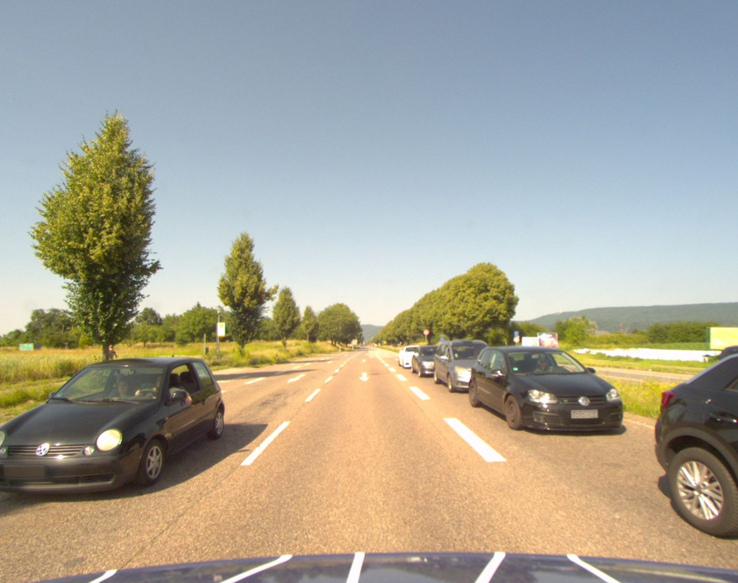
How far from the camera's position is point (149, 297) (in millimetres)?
18357

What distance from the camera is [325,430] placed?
25.4ft

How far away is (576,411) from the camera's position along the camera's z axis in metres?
6.41

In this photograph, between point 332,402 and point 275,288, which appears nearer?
point 332,402

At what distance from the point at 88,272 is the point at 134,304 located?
226 centimetres

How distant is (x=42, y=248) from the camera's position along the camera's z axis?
16245 mm

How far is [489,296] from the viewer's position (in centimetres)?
7614

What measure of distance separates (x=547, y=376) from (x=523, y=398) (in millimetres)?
1990

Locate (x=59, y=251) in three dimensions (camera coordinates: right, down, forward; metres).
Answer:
(-11.27, -1.40, 15.17)

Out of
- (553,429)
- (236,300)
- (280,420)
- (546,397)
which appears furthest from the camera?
(236,300)

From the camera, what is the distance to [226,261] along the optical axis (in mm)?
36800

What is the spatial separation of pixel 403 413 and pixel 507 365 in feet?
9.44

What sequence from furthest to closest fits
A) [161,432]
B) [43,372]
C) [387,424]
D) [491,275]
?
[491,275]
[43,372]
[387,424]
[161,432]

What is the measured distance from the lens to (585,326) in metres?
79.2

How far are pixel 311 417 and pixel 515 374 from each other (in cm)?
458

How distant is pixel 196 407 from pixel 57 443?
1916 millimetres

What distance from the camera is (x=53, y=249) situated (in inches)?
615

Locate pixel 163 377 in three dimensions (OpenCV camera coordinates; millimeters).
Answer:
(-2805, 1175, 5487)

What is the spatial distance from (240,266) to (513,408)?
32.6 metres

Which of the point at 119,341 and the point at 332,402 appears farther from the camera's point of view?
the point at 119,341

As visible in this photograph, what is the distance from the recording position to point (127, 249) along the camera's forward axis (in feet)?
54.1

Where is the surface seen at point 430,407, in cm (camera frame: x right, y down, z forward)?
(157, 299, 1038)
